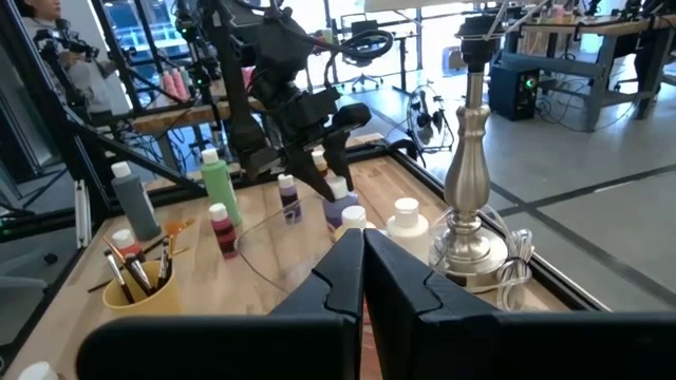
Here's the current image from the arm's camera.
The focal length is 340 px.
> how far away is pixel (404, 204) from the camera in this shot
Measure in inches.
approx. 15.6 inches
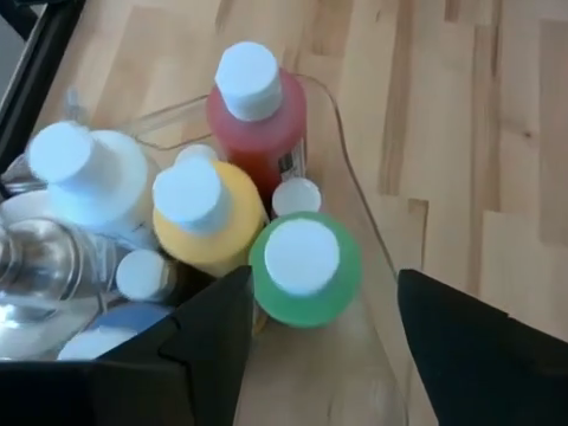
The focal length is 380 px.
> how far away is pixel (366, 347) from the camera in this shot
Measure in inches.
approx. 11.2 inches
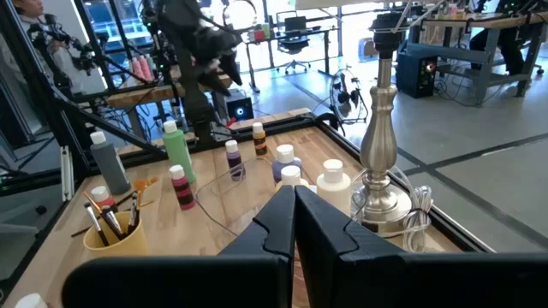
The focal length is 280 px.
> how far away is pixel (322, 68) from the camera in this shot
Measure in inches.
approx. 182.2 inches
